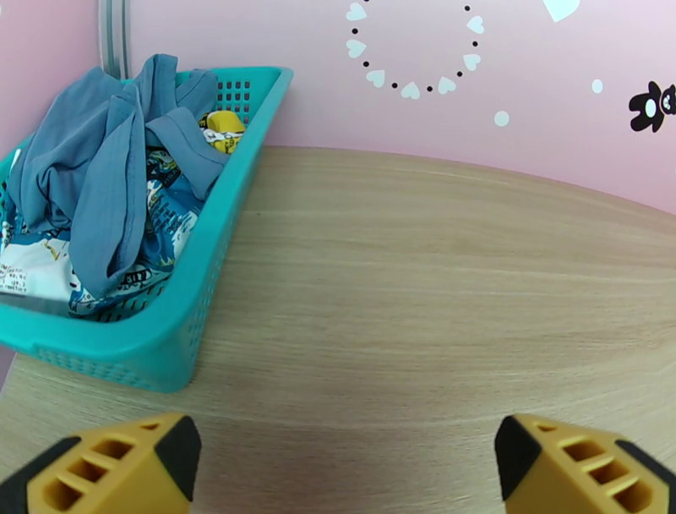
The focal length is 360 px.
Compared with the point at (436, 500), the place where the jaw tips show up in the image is higher.
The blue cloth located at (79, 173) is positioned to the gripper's left.
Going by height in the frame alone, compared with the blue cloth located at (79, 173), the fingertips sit lower.
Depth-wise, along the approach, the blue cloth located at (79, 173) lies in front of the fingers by 188 mm.
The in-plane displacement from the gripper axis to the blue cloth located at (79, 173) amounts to 232 mm to the left and 47 mm up.
